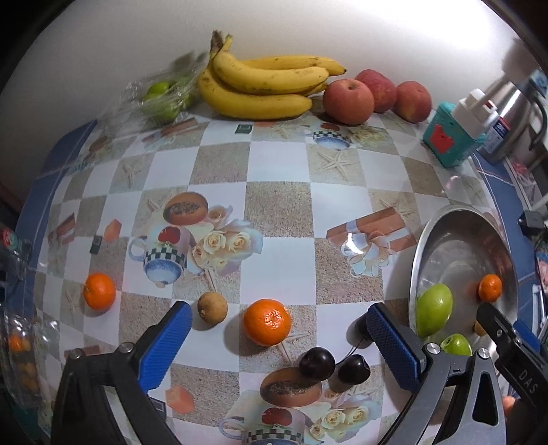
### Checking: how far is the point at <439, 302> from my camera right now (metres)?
0.139

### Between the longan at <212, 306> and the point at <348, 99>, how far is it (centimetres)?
27.8

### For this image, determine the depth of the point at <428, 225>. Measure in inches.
6.5

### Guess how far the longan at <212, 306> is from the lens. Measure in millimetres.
151

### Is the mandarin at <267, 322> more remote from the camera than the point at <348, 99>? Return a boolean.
False

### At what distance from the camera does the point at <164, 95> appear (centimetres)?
22.1

